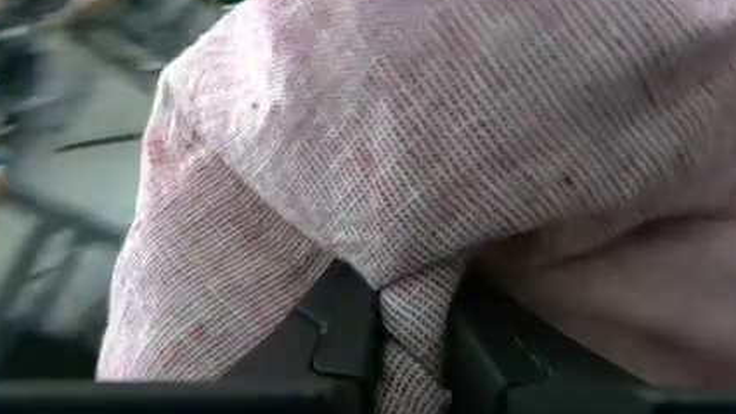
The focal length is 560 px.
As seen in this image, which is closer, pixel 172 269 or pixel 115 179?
pixel 172 269

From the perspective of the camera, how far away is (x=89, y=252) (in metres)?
2.992

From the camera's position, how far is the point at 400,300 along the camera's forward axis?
0.081 m

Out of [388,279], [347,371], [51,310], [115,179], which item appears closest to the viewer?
[347,371]

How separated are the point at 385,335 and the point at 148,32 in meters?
4.209

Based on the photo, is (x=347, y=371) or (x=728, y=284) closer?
(x=347, y=371)

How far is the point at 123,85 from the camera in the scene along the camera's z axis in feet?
12.544

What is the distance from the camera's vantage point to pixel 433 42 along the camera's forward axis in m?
0.080

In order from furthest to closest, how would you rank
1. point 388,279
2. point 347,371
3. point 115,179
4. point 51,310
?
point 115,179, point 51,310, point 388,279, point 347,371

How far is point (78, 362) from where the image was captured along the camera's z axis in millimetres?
2608

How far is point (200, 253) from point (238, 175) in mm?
15

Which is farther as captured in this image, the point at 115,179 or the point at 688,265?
the point at 115,179

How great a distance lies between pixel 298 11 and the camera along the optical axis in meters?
0.087

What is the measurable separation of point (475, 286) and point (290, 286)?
0.030 m

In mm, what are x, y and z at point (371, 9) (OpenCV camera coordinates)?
(0, -30, 83)

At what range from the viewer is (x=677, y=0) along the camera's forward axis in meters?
0.078

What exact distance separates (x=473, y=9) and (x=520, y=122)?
18 millimetres

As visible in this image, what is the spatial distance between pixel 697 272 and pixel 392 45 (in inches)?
2.35

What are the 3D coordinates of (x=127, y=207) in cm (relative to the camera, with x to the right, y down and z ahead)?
(-153.0, 0.0, 349.3)

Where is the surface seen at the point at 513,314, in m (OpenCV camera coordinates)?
(0.019, 0.014, 0.076)

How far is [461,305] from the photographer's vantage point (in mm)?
81

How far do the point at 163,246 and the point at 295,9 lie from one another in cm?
4.7

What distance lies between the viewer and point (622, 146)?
80mm
